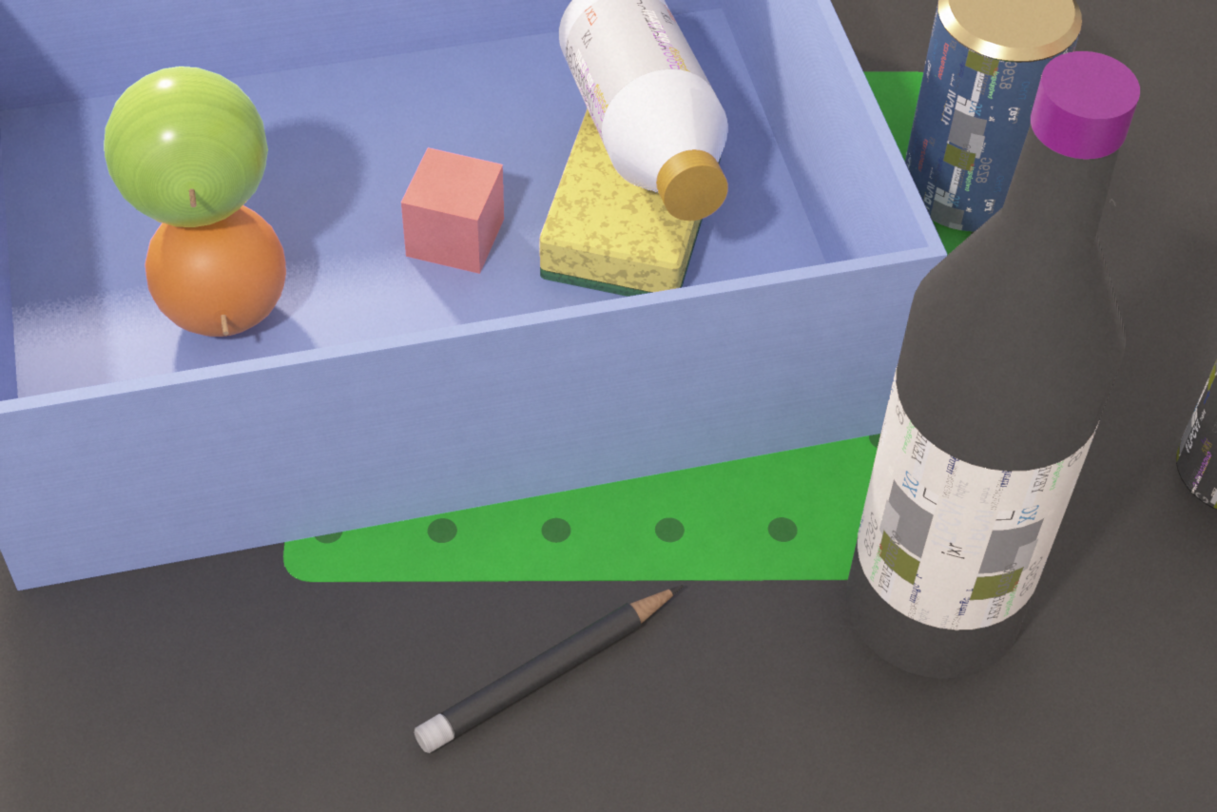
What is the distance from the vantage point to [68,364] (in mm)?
886

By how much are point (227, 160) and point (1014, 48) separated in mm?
352

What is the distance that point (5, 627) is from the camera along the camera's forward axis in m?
0.80

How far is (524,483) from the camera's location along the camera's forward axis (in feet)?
2.76

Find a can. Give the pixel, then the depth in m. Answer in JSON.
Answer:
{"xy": [981, 101], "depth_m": 0.880}

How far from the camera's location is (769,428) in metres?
0.85

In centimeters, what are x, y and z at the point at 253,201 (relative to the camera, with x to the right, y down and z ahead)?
(-17.7, -10.2, 95.1)

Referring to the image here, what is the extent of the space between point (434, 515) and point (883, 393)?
207mm

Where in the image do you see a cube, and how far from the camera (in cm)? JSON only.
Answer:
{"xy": [453, 210], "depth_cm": 89.9}

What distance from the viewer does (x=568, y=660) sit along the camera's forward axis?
2.591 feet

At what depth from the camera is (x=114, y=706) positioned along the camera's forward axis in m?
0.78

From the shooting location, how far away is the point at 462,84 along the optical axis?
100.6 centimetres

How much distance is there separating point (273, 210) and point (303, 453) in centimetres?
20.4

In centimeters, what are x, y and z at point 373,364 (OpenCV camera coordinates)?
(-9.3, -1.6, 75.2)

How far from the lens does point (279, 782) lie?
30.08 inches

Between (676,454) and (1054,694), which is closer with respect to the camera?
(1054,694)

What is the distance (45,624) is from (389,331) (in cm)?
20.9

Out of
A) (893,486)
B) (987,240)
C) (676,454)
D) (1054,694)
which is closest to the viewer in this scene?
(987,240)

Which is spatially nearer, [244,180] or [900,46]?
[244,180]
